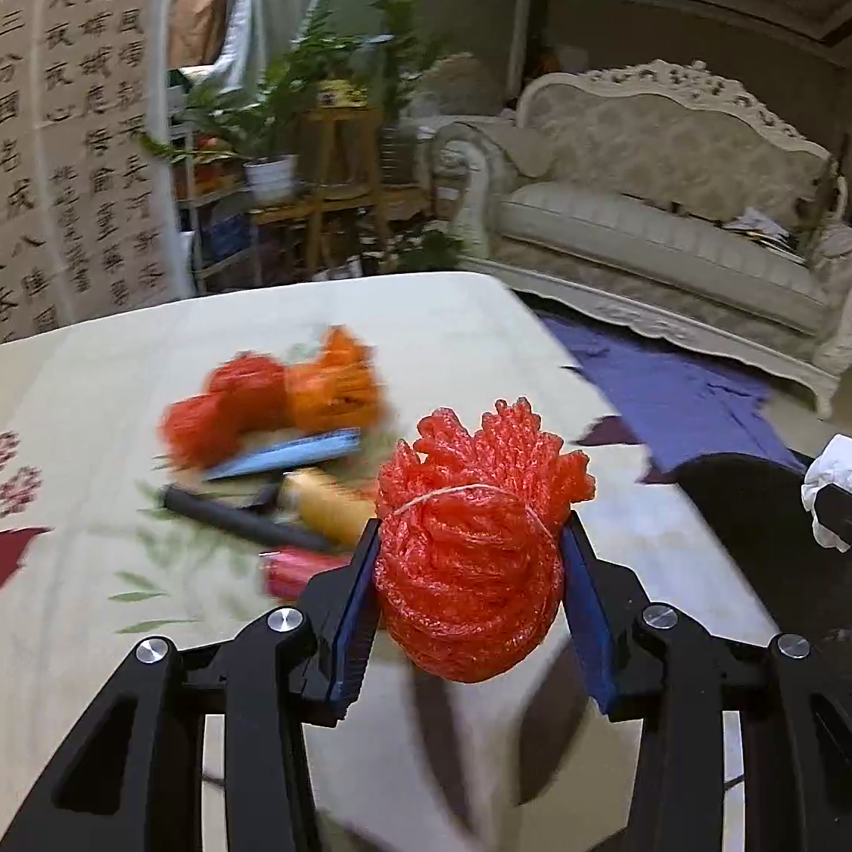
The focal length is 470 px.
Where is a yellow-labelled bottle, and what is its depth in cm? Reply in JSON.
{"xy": [325, 509], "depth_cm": 19.2}
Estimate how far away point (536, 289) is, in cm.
168.8
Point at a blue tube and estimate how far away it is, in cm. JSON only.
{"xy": [291, 452], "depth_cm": 21.3}
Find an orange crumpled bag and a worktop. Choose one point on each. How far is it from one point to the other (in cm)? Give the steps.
Orange crumpled bag: pixel (337, 384), depth ~ 23.0 cm
Worktop: pixel (87, 399), depth ~ 25.7 cm
Difference in the image plane ~ 21.5 cm
Depth difference = 25.7 - 23.0 = 2.7 cm
Straight-line distance = sqrt(difference in the image plane**2 + depth difference**2) = sqrt(21.5**2 + 2.7**2) = 21.7 cm
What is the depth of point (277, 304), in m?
0.378
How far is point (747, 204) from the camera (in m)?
1.643
